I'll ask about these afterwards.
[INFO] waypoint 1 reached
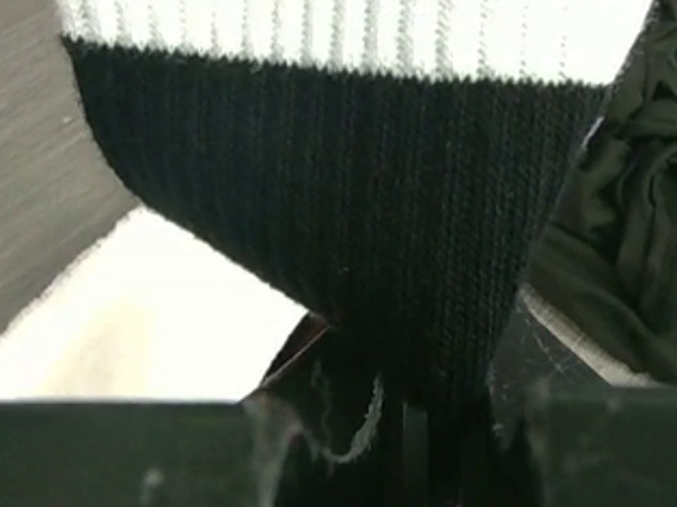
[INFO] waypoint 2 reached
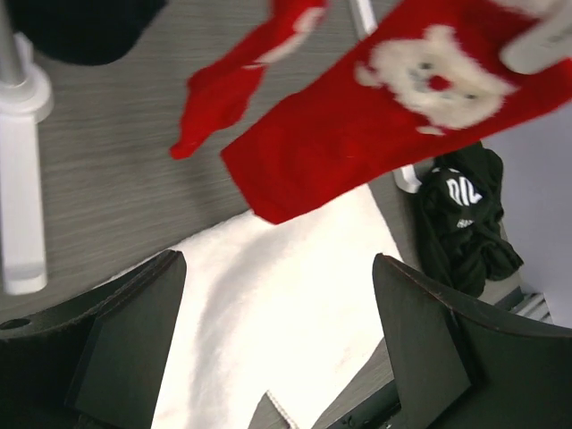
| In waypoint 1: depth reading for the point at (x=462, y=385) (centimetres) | 9 |
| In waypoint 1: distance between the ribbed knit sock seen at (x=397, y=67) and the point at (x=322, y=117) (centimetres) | 1 |
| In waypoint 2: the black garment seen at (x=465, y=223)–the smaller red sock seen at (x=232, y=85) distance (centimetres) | 48 |
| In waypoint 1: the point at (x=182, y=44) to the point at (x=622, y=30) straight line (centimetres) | 4 |
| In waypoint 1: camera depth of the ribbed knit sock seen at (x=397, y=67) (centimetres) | 8 |
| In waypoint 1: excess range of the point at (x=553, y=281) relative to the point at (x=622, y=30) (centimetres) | 40 |
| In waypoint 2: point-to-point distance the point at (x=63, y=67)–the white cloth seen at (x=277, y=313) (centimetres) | 35 |
